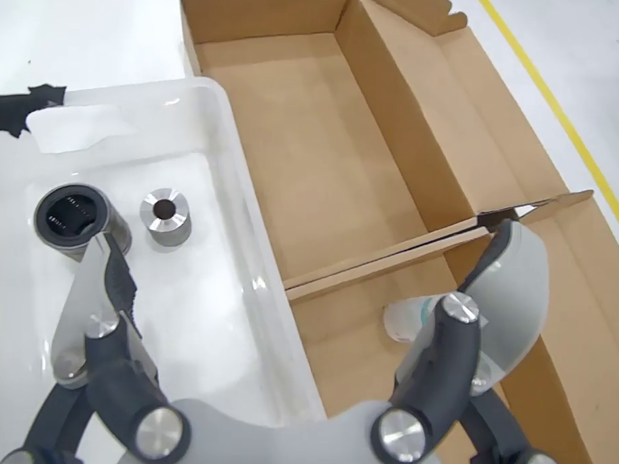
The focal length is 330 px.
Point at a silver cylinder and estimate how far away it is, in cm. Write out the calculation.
Position in the image: (163, 210)
Edge pixels: (148, 230), (187, 203)
Size in pixels = sqrt((187 - 148)**2 + (230 - 203)**2) = 47 px
Physical size ~ 3.8 cm
Depth = focal length * physical size / size in pixels = 330 * 3.8 / 47 = 26.7 cm
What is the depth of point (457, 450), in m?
0.296
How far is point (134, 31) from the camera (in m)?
0.382
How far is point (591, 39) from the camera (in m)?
2.081
